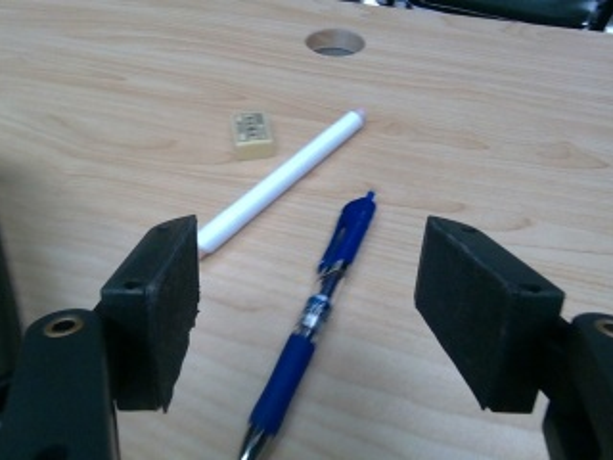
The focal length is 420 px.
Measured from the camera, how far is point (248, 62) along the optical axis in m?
0.326

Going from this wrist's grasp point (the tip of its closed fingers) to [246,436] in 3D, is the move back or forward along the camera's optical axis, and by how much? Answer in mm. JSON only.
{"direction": "forward", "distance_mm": 33}

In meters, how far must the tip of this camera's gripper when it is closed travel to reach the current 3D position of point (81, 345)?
0.063

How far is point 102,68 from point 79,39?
0.061m

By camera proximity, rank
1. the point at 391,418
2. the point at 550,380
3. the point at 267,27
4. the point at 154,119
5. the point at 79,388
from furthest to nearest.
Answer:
the point at 267,27
the point at 154,119
the point at 391,418
the point at 550,380
the point at 79,388

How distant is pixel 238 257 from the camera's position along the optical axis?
0.204 m

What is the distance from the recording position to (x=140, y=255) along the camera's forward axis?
79mm

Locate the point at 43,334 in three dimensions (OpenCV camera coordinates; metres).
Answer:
(-0.041, 0.016, 0.061)

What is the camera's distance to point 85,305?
0.181 metres

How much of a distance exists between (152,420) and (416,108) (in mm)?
249

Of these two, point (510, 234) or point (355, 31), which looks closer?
point (510, 234)

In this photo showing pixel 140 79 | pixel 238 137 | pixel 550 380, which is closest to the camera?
pixel 550 380

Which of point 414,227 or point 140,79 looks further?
point 140,79

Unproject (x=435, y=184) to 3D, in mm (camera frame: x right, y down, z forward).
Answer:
(73, -26, 245)

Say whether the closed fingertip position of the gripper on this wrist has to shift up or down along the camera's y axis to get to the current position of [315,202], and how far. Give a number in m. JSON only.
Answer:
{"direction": "up", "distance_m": 0.022}

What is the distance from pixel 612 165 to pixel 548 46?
0.482ft

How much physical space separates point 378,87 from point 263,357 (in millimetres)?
219

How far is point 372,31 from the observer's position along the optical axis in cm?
36.8

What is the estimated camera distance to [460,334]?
0.088 meters

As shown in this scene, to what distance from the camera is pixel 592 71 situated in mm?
334

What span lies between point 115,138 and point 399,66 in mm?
218

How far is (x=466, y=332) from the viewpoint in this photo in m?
0.086

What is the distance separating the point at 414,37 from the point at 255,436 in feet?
1.112

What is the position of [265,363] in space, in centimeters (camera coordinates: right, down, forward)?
(-1.7, 5.5, 17.1)

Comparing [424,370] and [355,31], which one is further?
[355,31]

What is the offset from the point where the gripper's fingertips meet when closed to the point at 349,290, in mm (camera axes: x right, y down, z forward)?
(21, 22, 83)

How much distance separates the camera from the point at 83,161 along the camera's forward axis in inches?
9.57
